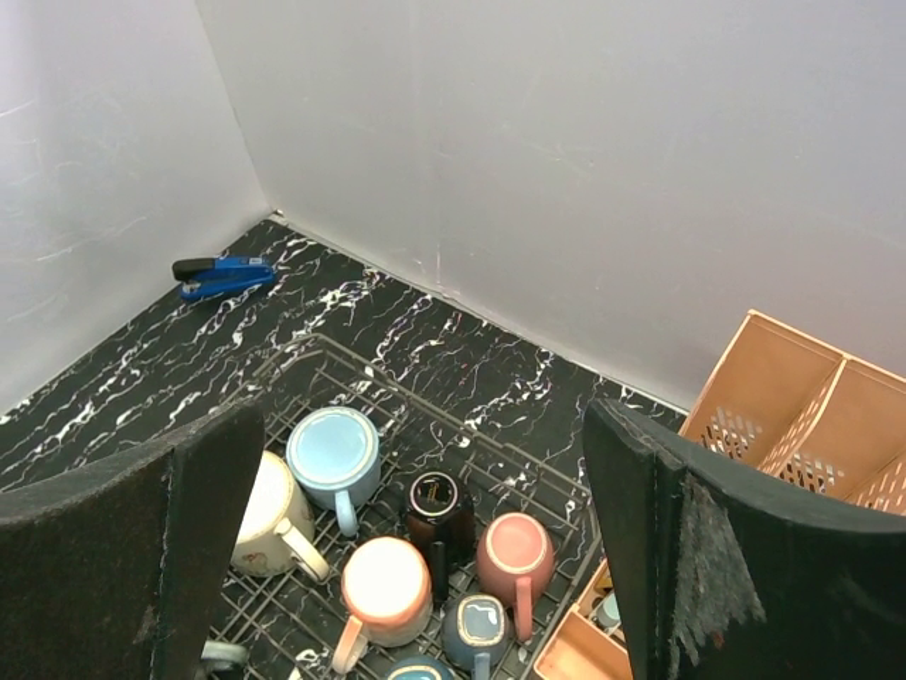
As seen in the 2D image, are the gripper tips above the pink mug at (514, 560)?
yes
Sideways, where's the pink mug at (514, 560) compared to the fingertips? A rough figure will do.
right: 7 cm
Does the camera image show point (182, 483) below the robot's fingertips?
yes
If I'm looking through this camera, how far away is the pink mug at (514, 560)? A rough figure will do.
52 cm
